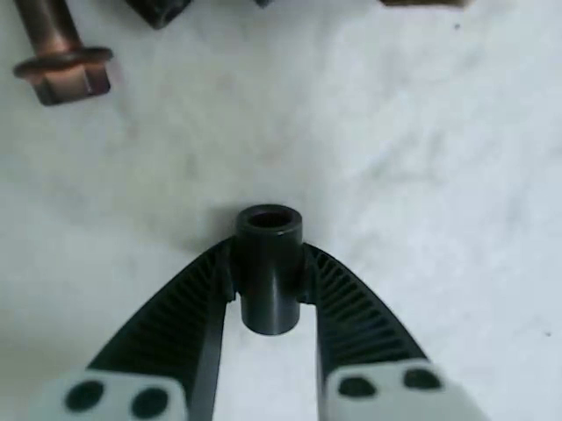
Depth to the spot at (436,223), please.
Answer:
That's 0.132 metres.
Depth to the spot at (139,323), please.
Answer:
That's 0.096 metres.
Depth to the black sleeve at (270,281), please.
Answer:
That's 0.120 metres.
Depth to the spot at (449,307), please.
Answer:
That's 0.146 metres.
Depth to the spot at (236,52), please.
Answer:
That's 0.111 metres.
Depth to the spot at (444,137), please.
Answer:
That's 0.121 metres.
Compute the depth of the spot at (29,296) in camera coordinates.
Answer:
Estimated at 0.141 metres.
